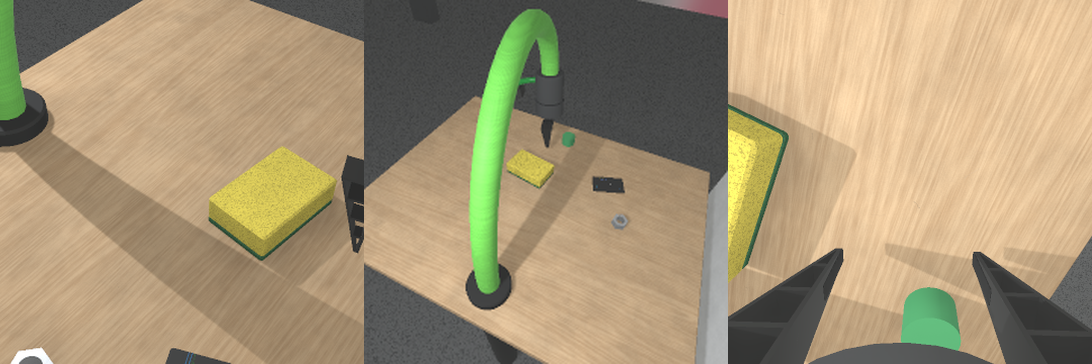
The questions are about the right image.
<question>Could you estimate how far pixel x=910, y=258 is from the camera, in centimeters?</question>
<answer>17.8 centimeters</answer>
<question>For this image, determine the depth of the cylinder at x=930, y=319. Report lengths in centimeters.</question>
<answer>16.0 centimeters</answer>
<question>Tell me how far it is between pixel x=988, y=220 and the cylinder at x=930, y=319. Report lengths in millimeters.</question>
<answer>72 millimeters</answer>
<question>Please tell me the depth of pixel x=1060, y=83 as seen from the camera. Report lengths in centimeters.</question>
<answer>13.7 centimeters</answer>
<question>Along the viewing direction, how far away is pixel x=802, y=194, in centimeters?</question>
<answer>16.6 centimeters</answer>
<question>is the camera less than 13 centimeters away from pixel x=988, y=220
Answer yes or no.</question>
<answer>no</answer>
